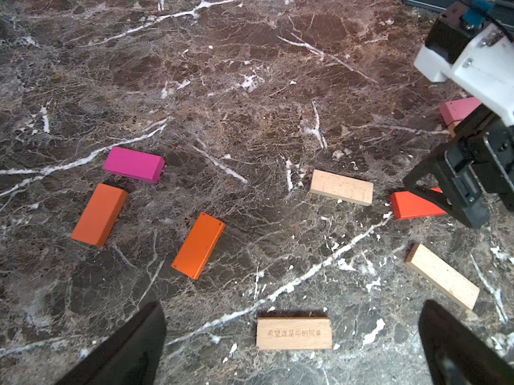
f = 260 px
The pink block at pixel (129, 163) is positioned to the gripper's left.
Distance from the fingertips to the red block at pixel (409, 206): 264 millimetres.
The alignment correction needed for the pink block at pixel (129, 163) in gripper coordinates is 187 millimetres left and 50 millimetres down.
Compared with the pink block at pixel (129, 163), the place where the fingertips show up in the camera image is lower.
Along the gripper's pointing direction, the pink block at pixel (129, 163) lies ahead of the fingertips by 216 millimetres.
